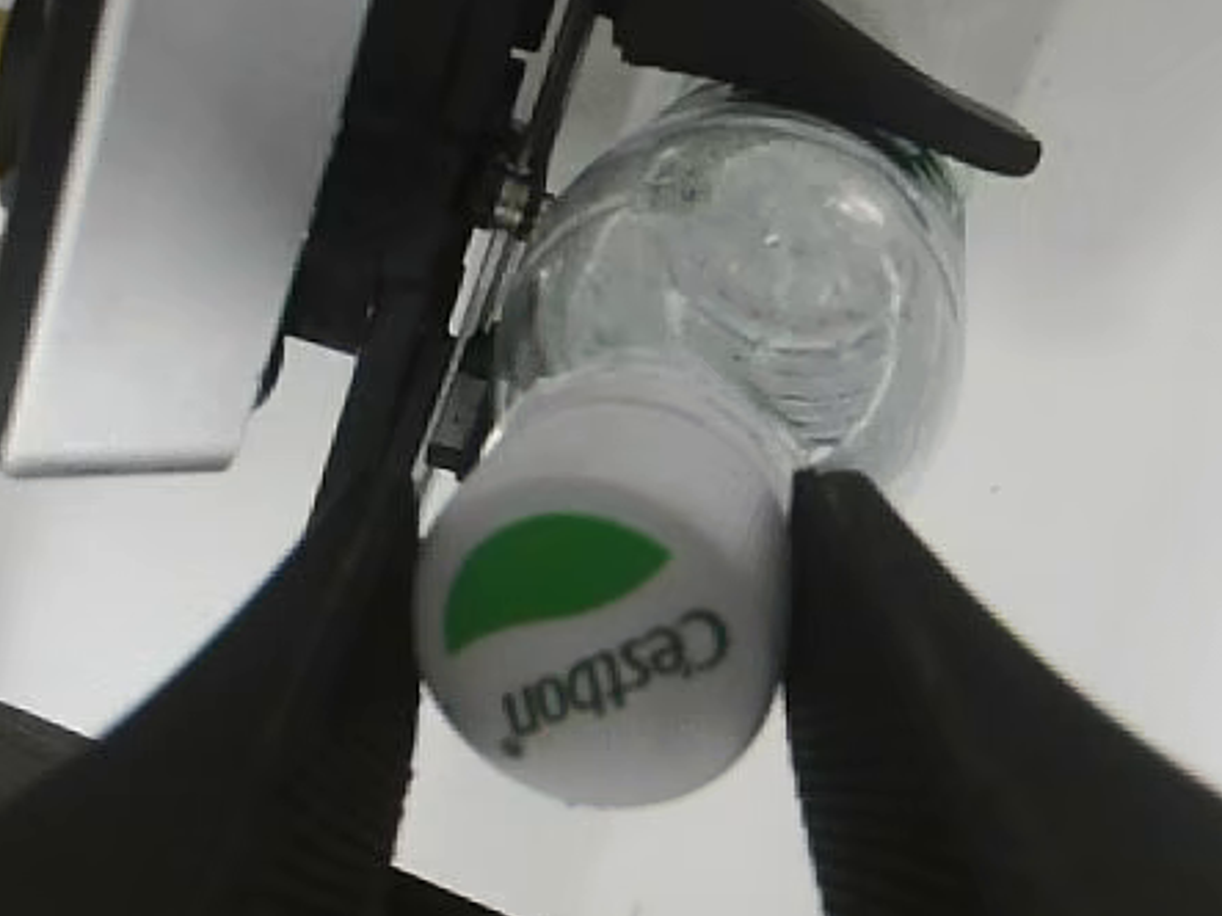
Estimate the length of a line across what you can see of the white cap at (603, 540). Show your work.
True size ≈ 3.9 cm
Opposite edges: (593, 807), (610, 363)
Size in the image = √((610 - 593)² + (807 - 363)²) = 444 px
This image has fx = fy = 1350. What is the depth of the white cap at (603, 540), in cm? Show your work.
Depth = focal length × true size / size in the image = 1350 × 3.9 / 444 = 11.9 cm
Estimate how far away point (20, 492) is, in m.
0.344
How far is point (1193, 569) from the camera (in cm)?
27.9
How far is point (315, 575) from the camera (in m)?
0.098
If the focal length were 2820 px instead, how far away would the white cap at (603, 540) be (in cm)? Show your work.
Depth = focal length × true size / size in the image = 2820 × 3.9 / 444 = 24.8 cm
